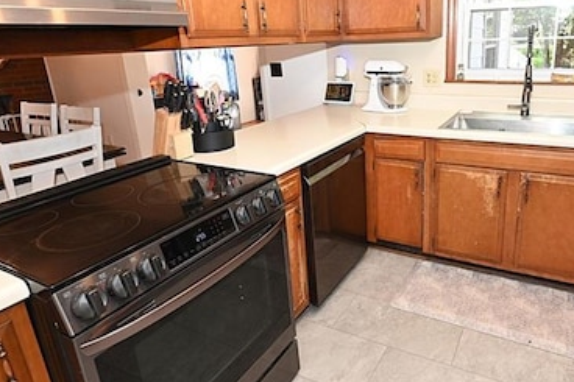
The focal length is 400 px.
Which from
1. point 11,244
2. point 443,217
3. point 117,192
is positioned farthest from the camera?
point 443,217

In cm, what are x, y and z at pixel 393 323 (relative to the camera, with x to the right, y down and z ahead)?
(56, 67, 204)

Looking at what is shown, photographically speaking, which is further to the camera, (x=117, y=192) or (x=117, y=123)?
(x=117, y=123)

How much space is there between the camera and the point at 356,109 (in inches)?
109

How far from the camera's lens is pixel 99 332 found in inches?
42.1

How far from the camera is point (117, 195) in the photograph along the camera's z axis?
156 cm

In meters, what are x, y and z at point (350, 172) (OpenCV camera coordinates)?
(0.37, -0.11, 2.24)

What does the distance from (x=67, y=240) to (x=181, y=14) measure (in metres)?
0.92

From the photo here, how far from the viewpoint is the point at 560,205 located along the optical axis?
1.86 m

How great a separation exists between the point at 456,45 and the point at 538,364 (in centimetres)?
192

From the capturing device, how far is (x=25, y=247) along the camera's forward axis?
1239 mm

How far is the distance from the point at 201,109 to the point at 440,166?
1.31 meters

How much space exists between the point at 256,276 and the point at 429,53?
6.42 ft

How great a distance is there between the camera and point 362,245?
2.53 meters

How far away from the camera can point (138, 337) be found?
1.17m

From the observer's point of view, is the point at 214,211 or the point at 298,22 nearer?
the point at 214,211

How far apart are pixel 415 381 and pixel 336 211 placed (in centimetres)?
87

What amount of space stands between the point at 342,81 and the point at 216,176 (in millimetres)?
1714

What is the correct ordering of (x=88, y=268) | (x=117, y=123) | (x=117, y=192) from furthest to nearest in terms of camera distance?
(x=117, y=123), (x=117, y=192), (x=88, y=268)

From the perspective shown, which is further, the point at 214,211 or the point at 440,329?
the point at 440,329

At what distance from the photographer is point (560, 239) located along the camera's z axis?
6.32ft

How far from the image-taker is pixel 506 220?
2.06 m

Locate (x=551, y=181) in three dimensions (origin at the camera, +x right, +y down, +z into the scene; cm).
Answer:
(136, -4, 184)
